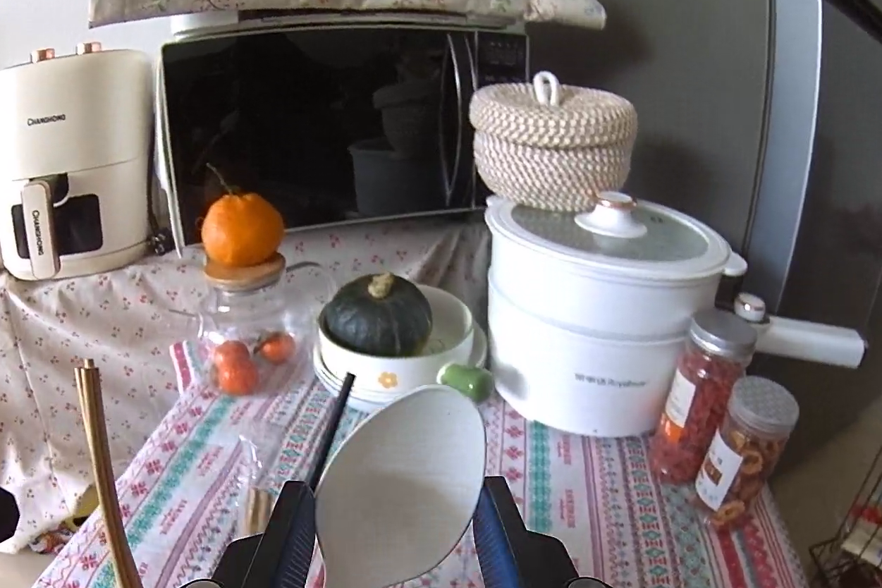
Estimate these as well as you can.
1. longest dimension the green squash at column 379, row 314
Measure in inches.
My estimate is 4.2 inches.
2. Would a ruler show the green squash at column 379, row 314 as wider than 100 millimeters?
no
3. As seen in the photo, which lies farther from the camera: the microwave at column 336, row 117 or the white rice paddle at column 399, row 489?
I think the microwave.
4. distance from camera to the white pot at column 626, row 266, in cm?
The white pot at column 626, row 266 sits about 36.3 centimeters away.
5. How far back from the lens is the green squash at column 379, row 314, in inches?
It's about 18.7 inches away.
